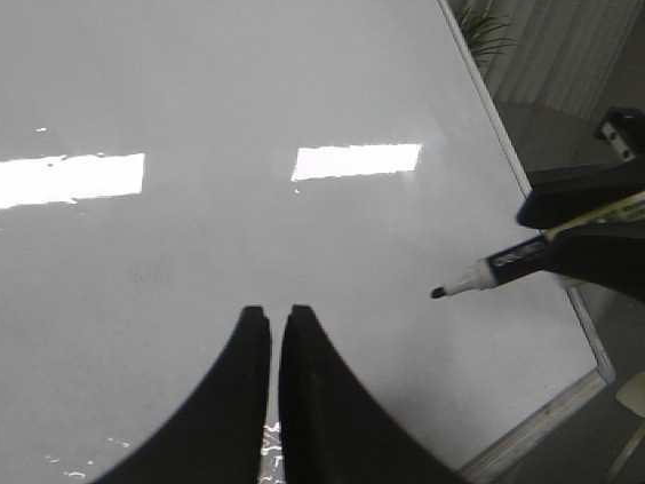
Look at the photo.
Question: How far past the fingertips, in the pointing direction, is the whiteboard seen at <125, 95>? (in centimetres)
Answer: 21.7 centimetres in the pointing direction.

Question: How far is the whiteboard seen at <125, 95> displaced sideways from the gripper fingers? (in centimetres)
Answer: Something like 8.3 centimetres left.

